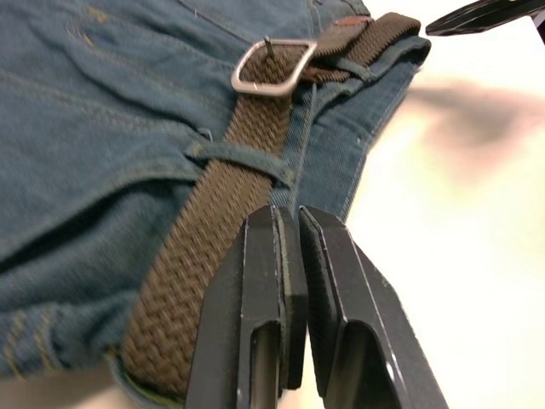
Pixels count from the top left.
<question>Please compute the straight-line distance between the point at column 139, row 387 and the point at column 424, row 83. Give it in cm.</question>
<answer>Close to 29.6 cm.</answer>
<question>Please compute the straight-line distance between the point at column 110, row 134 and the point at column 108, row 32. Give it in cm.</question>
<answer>Close to 9.6 cm.</answer>
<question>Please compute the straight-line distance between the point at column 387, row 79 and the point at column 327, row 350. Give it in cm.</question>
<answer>Close to 24.9 cm.</answer>
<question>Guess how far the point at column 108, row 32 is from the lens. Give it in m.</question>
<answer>About 0.221 m.</answer>
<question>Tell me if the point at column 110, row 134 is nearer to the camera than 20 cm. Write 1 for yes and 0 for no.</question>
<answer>1</answer>
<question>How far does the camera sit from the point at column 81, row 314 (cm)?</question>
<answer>Approximately 10.9 cm.</answer>
